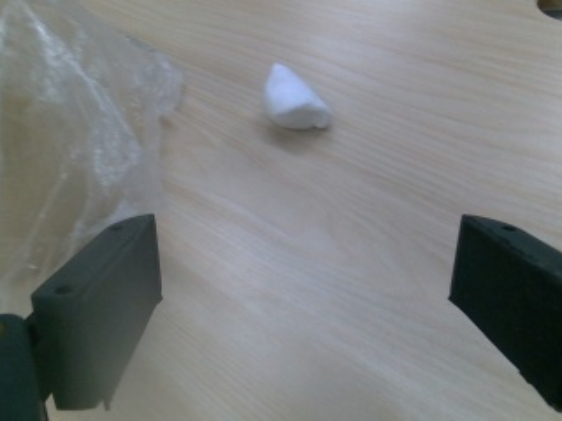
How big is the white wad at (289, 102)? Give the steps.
Actual size: about 4.2 cm
Endpoints: (267, 80), (316, 129)
Size in pixels = sqrt((316 - 267)^2 + (129 - 80)^2) = 69 px
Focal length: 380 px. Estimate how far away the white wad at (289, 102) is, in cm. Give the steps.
Depth = focal length * actual size / size in pixels = 380 * 4.2 / 69 = 23.1 cm
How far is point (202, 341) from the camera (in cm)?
18.2
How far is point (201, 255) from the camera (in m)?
0.21
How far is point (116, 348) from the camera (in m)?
0.07
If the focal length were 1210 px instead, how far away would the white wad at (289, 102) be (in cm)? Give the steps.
Depth = focal length * actual size / size in pixels = 1210 * 4.2 / 69 = 73.7 cm
